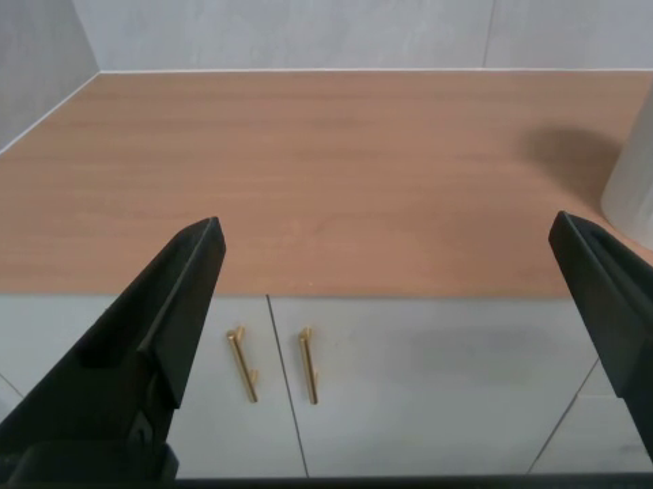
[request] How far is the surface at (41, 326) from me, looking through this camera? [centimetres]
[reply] Approx. 50.9 cm
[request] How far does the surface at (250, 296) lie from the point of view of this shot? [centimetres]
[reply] Approx. 45.0 cm
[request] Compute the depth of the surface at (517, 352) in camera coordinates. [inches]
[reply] Approx. 20.5 in
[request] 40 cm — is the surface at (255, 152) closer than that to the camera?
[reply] No
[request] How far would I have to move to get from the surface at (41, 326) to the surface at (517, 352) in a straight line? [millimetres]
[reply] Approx. 547 mm
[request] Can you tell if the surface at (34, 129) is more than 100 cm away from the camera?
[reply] No
